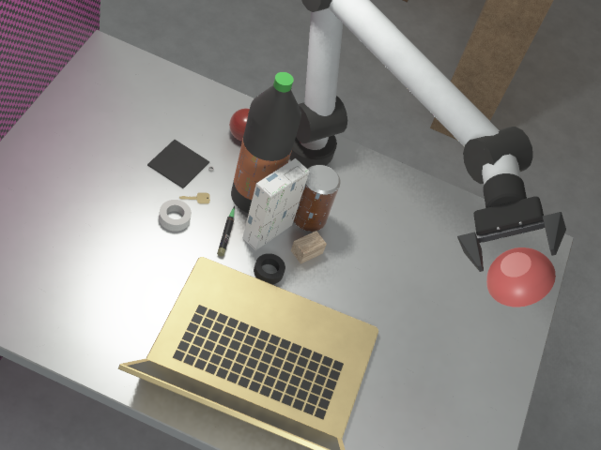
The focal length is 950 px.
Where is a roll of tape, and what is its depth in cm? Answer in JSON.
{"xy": [176, 207], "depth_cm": 170.7}
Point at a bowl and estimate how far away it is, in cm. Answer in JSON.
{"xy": [520, 277], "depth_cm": 135.6}
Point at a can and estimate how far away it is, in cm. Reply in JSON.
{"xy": [316, 198], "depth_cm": 166.5}
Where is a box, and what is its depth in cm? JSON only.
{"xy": [275, 203], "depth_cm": 161.1}
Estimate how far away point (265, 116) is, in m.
1.56
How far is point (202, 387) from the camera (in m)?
1.43
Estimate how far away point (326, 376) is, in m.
1.56
